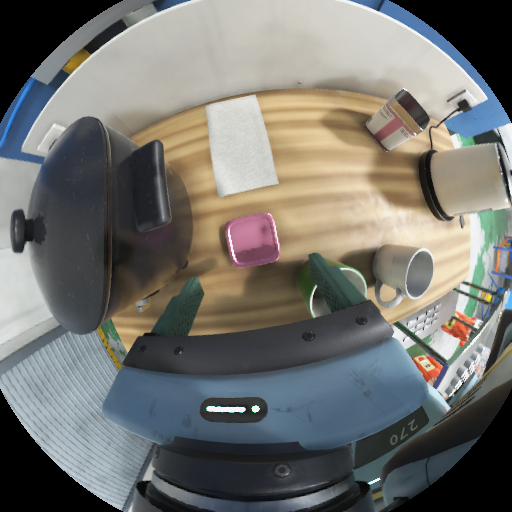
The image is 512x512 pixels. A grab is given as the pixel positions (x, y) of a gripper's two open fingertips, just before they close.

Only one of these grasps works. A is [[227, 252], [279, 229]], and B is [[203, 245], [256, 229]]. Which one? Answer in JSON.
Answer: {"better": "A", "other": "finger_hits_object"}

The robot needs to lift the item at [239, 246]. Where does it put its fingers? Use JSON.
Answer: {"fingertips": [[225, 245], [281, 234]]}

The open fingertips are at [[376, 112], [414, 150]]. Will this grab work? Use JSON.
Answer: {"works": false, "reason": "misses"}

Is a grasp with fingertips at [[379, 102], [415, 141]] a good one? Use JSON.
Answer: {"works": true}

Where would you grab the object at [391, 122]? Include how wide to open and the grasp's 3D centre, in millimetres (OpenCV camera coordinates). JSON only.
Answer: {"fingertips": [[379, 101], [413, 143]], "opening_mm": 89, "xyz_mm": [232, -221, 154]}

